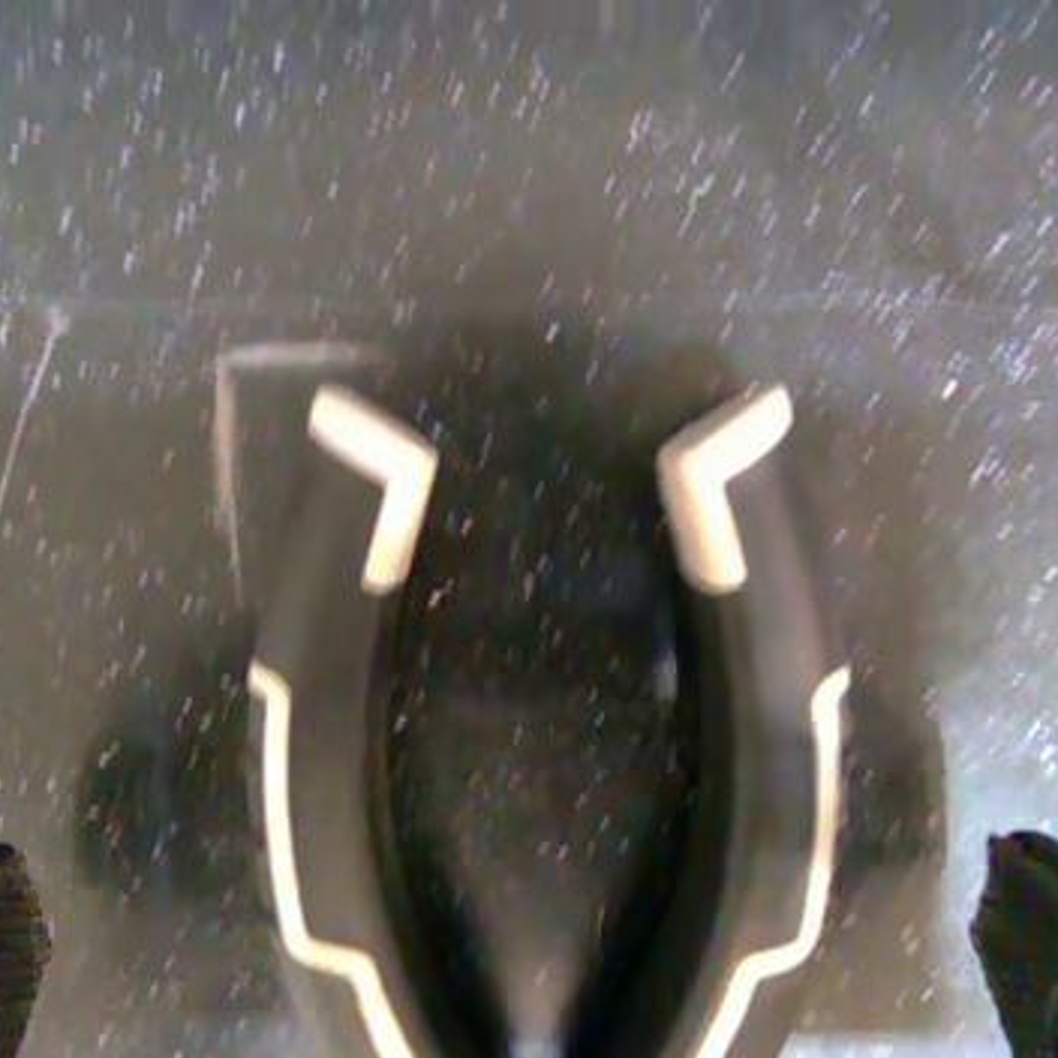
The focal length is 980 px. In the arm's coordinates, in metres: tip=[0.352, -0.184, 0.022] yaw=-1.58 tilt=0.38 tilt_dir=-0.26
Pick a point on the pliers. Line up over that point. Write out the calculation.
Pliers: pixel (335, 752)
Going straight down, the gripper lands at: (487, 864)
Error right in the picture ≈ -0.014 m
Error up in the picture ≈ 0.017 m
Picture right, in the arm's axes = (cos(yaw), sin(yaw)) = (cos(-1.58), sin(-1.58)) = (-0.009, -1.000)
Picture up, in the arm's axes = (-sin(yaw), cos(yaw)) = (1.000, -0.009)
Move = error right * picture right + error up * picture up = -0.014 * (-0.009, -1.000) + 0.017 * (1.000, -0.009) = (0.017, 0.014) m
New position = tip + move = (0.352, -0.184) + (0.017, 0.014) = (0.369, -0.170) m
Distance to move = sqrt(0.017^2 + 0.014^2) = 0.022 m
Lined up before the move (within 0.02 m)? 0.022 >= 0.02, so no
